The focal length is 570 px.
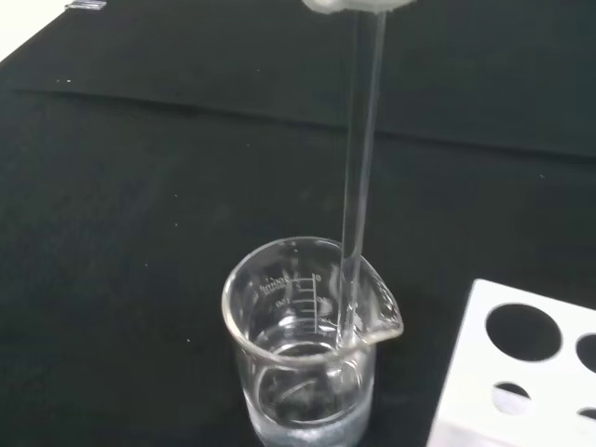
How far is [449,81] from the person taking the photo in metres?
0.529

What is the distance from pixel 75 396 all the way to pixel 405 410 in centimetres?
17.9

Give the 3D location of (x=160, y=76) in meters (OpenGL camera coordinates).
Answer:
(-0.135, 0.143, -0.553)

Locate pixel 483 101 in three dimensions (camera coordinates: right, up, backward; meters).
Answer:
(0.161, 0.108, -0.503)

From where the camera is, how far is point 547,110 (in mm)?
490

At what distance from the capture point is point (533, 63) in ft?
1.790

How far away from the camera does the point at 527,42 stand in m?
0.575

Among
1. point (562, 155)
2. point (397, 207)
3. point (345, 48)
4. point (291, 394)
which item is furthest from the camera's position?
point (345, 48)

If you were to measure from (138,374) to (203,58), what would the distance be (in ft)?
1.176

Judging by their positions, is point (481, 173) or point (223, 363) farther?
point (481, 173)

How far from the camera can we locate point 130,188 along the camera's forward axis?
437 millimetres

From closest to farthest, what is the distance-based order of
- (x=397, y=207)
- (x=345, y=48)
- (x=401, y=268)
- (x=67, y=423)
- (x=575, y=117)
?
1. (x=67, y=423)
2. (x=401, y=268)
3. (x=397, y=207)
4. (x=575, y=117)
5. (x=345, y=48)

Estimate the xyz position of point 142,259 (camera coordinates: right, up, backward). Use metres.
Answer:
(-0.107, -0.024, -0.386)

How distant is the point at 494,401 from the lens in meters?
0.216

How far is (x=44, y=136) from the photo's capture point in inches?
19.29

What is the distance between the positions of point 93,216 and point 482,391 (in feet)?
1.002

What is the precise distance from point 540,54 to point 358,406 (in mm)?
437

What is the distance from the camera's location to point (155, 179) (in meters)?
0.444

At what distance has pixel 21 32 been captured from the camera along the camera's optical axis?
634 millimetres

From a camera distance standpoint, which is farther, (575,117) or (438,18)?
(438,18)

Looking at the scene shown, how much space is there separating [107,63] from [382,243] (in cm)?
35.7

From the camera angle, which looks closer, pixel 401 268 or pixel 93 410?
pixel 93 410

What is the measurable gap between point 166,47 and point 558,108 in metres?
0.384
